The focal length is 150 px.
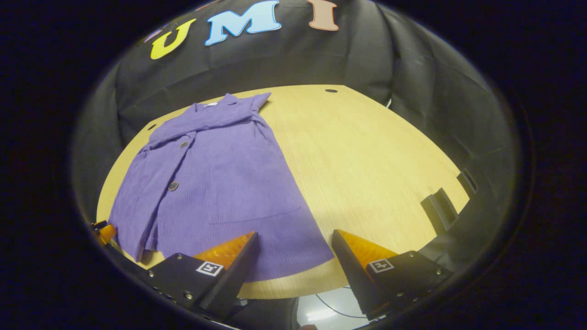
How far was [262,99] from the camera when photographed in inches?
15.15

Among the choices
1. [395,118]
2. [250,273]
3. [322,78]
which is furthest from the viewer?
[322,78]

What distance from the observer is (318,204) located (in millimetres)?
179

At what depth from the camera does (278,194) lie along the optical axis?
0.612 ft

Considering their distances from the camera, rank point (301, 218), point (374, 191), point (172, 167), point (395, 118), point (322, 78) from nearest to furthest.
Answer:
point (301, 218) < point (374, 191) < point (172, 167) < point (395, 118) < point (322, 78)

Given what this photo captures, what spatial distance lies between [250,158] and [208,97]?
601mm

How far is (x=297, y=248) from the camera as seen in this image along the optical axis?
0.450 feet

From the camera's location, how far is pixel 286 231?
0.493 ft

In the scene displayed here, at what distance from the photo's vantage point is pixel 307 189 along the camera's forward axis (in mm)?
196

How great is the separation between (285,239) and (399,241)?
5.77 inches

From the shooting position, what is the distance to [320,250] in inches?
5.33

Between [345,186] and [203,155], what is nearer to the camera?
[345,186]

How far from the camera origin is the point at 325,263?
124mm

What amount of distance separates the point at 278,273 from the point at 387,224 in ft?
0.48

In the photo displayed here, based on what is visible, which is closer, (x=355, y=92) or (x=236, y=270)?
(x=236, y=270)

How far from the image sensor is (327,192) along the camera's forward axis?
0.629ft

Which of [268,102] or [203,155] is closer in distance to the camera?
[203,155]

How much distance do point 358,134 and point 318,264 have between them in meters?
0.28

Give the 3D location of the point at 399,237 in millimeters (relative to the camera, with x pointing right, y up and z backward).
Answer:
(135, -100, -134)

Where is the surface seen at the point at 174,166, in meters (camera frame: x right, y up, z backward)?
(-0.229, 0.005, -0.211)

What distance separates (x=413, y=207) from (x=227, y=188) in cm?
27.9

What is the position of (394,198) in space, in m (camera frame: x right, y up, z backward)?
(0.146, -0.050, -0.176)

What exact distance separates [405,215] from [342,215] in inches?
3.92
